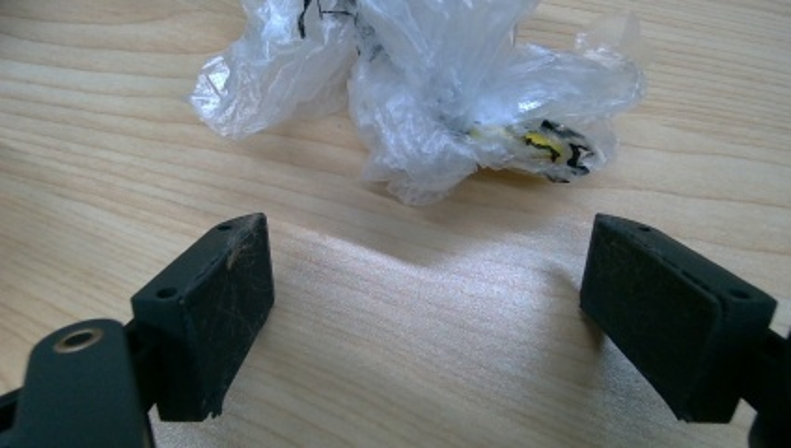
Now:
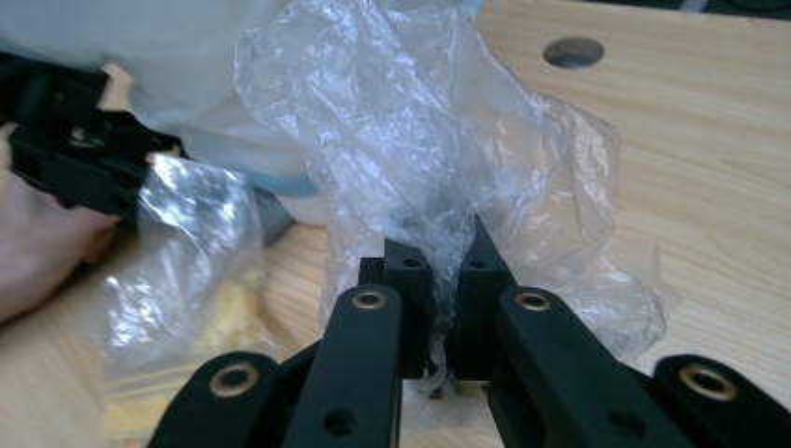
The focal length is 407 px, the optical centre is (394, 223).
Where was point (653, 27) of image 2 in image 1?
out of view
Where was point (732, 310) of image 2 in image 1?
[679, 24]
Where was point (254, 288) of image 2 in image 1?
out of view
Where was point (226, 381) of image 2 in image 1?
on the gripper
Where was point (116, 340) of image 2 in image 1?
out of view
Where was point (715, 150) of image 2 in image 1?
out of view
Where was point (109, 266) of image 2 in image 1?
out of view
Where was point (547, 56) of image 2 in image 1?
out of view
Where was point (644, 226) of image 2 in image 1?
out of view
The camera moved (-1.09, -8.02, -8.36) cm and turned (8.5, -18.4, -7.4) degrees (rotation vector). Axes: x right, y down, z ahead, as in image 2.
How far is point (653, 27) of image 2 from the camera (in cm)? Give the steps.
Same point in image 1: out of view, so can't triangulate
Estimated depth ≈ 34.7 cm
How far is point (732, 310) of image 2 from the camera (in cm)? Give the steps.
Same point in image 1: (679, 24)
Lens distortion: small
Without the rotation = (679, 24) rotated by (-8.5, 18.4, 7.4) degrees = (940, 95)
Disparity in y = 95 - 310 = -215 px
Pixels from centre = 95 - 223 = -128 px
Depth = (focal length * move down - pixels from centre * move ahead) / disparity = (407 * (-8.02) - (-128) * (-8.36)) / (-215) = (-3264.14 - 1070.08) / (-215) = -4334.22 / (-215) = 20.2 cm
